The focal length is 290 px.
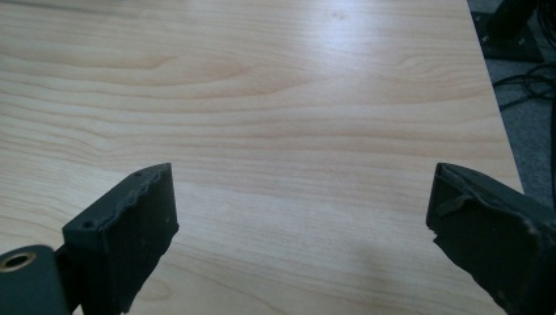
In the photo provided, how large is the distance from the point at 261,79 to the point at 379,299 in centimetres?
13.1

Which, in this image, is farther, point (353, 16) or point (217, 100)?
point (353, 16)

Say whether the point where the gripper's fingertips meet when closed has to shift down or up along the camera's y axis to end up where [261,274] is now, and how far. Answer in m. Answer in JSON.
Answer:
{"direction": "down", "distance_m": 0.040}

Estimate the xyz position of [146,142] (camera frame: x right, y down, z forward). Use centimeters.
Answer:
(-6.9, -0.8, 15.0)

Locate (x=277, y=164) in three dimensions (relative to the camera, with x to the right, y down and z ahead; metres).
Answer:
(0.000, 0.003, 0.143)

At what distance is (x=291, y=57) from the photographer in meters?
0.184

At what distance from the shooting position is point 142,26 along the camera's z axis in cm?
20.1

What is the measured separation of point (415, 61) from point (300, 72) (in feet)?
0.244

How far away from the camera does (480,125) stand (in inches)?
6.12

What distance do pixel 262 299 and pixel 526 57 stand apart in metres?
1.488

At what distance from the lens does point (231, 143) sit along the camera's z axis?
0.492 ft

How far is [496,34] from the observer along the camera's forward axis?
1.171 metres

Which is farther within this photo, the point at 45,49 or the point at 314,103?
the point at 45,49

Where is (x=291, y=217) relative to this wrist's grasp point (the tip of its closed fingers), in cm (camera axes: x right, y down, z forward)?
(-0.2, 1.9, 1.7)

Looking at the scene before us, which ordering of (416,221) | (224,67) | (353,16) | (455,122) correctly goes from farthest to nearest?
(353,16) > (224,67) > (455,122) > (416,221)

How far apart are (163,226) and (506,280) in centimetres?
8.7

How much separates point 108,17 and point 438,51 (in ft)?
0.765

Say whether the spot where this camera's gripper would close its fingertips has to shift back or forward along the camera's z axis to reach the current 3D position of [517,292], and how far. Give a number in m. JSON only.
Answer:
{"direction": "back", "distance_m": 0.051}

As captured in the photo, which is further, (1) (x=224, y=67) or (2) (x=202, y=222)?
(1) (x=224, y=67)

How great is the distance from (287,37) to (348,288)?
15.8cm

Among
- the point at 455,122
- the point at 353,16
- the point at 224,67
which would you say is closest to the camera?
the point at 455,122

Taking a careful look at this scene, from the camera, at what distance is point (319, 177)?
14.0 cm

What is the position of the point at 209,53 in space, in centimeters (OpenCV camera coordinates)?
(-4.4, -6.9, 18.6)

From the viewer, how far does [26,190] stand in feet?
0.448

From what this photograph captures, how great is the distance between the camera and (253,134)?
0.153 metres

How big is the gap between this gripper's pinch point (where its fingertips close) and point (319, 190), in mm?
27

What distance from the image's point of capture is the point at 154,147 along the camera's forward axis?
0.149 meters
